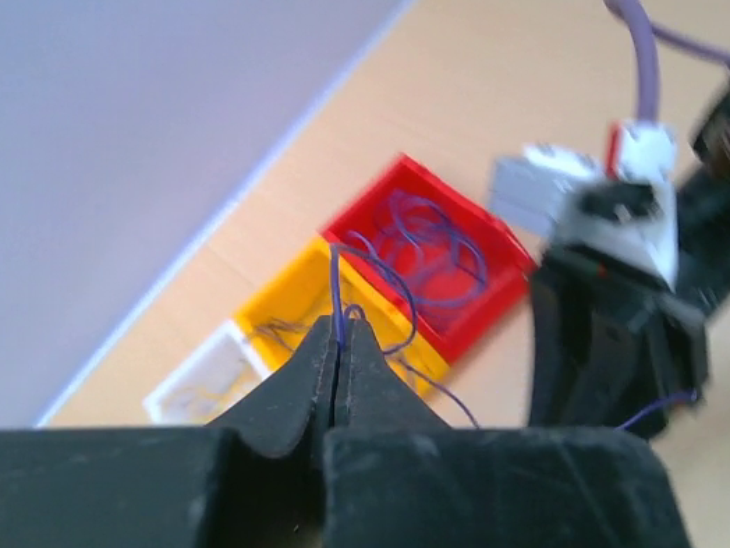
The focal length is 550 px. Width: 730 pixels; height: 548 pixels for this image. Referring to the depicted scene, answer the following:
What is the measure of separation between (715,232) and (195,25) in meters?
0.536

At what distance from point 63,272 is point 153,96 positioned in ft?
0.730

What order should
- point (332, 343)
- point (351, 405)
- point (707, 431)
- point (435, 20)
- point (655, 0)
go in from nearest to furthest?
point (351, 405) → point (332, 343) → point (707, 431) → point (655, 0) → point (435, 20)

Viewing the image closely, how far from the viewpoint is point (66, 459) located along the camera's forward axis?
3.3 centimetres

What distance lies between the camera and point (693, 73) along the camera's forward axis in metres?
0.564

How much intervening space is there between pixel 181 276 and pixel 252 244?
0.349 feet

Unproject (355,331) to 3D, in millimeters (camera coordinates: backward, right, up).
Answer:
(-127, -2, -13)

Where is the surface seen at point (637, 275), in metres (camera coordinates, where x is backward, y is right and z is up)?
(-0.226, 0.114, -0.001)

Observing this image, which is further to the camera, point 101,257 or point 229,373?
point 101,257

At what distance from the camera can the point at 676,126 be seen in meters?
0.546

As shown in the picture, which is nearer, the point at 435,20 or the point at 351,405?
the point at 351,405

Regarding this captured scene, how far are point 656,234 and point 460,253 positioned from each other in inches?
13.85

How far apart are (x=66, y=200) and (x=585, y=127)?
561mm

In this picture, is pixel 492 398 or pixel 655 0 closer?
pixel 492 398

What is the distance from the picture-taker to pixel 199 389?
561 millimetres

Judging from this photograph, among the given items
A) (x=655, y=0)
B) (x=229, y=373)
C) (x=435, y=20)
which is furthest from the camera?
(x=435, y=20)

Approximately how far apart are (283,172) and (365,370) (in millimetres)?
644

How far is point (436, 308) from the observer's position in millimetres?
549

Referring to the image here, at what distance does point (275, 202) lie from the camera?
0.700 m

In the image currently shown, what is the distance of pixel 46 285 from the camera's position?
0.607 metres

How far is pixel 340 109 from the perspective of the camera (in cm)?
73.1

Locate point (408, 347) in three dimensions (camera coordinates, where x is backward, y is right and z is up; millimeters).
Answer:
(-486, 39, -66)

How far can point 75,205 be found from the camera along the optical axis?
0.584 metres
